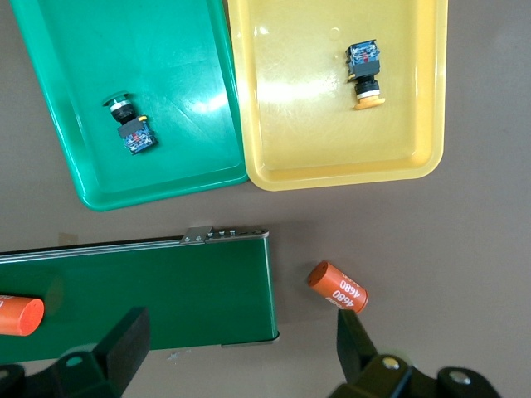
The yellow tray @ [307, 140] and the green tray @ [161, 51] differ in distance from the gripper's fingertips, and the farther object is the green tray.
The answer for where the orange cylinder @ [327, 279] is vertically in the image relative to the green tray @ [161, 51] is down.
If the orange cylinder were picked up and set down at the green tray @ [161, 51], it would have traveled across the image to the left.
